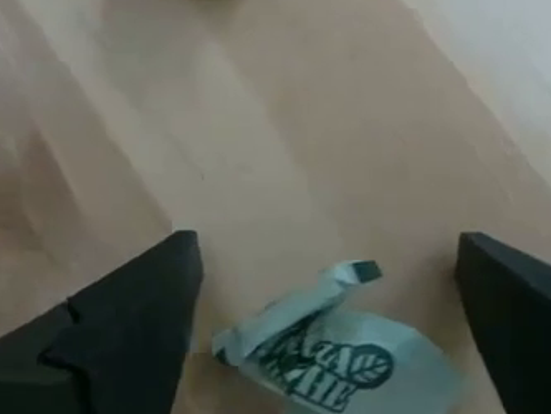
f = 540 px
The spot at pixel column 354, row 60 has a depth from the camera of 118 mm.
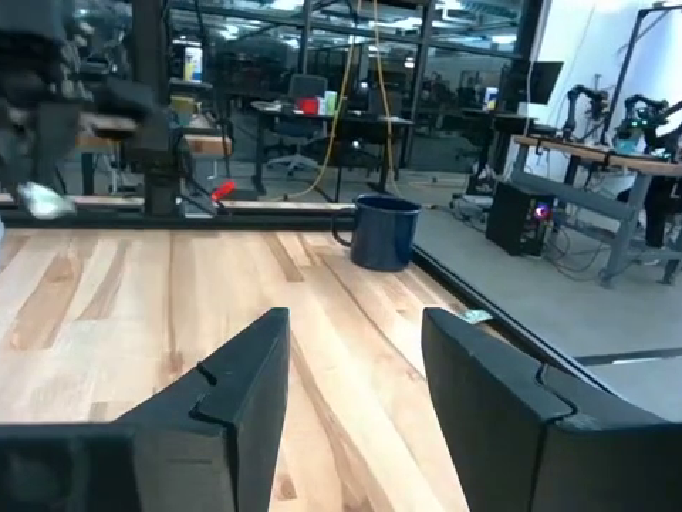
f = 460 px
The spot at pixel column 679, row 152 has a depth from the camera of 3005 mm.
